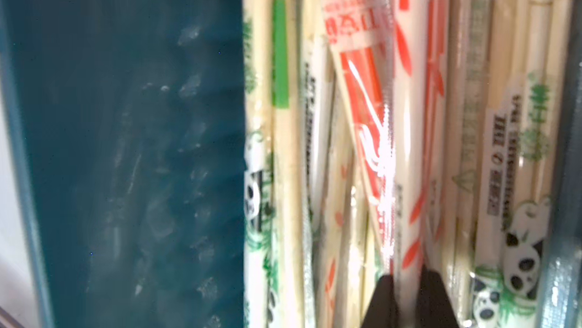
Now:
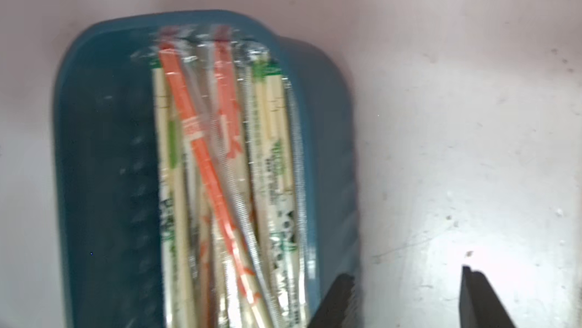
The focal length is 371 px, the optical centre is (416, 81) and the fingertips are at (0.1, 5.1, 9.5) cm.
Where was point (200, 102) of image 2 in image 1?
out of view
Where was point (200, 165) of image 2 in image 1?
[348, 110]
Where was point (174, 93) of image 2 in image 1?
out of view
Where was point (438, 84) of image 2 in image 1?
out of view
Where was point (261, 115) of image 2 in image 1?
[504, 11]
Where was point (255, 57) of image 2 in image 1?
out of view
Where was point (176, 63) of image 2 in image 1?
out of view
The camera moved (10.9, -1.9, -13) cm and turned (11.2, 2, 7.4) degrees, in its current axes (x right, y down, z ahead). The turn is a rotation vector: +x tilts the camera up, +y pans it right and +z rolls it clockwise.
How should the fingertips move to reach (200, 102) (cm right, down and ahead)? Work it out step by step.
Same point in image 1: out of view, so can't triangulate
Depth by eye: about 22.0 cm
Right of the camera = (x - centre x) * depth / focal length = (200 - 416) * 22.0 / 371 = -12.8 cm
Down from the camera = (y - centre y) * depth / focal length = (102 - 81) * 22.0 / 371 = 1.2 cm
Offset = (right, down, depth) - fingertips = (-12.8, 1.2, 22.0) - (0.1, 5.1, 9.5) = (-12.9, -3.9, 12.5) cm
Between the fingers? no
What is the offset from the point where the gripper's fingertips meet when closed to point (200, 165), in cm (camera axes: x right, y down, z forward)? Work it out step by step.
Same point in image 1: (348, 110)
Lens distortion: small
Corrected for the turn = (348, 110) rotated by (-11.2, -2, -7.4) degrees = (341, 195)
Parallax in x = 341 - 200 = 141 px
Pixels from centre = 341 - 416 = -75 px
Depth = (focal length * move right - pixels from centre * move ahead) / parallax = (371 * 10.9 - (-75) * (-13)) / 141 = (4043.9 - 975) / 141 = 3068.9 / 141 = 21.8 cm
Right of the camera: about -12.7 cm
Down from the camera: about 4.6 cm
Offset = (right, down, depth) - fingertips = (-12.7, 4.6, 21.8) - (0.1, 5.1, 9.5) = (-12.8, -0.5, 12.3) cm
Between the fingers? no
